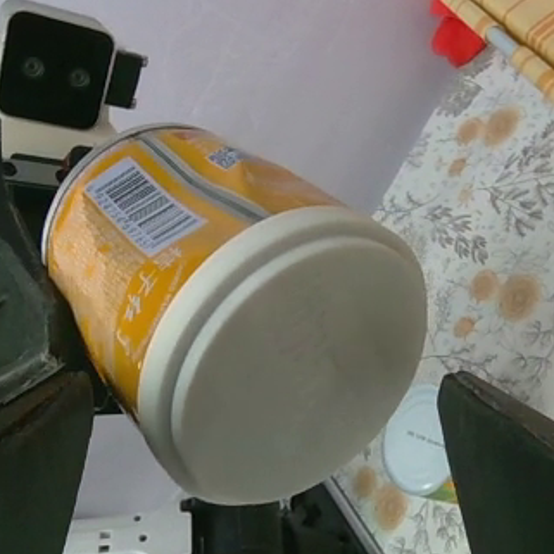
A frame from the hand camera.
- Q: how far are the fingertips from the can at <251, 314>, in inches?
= 1.4
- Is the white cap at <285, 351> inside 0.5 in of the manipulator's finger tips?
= no
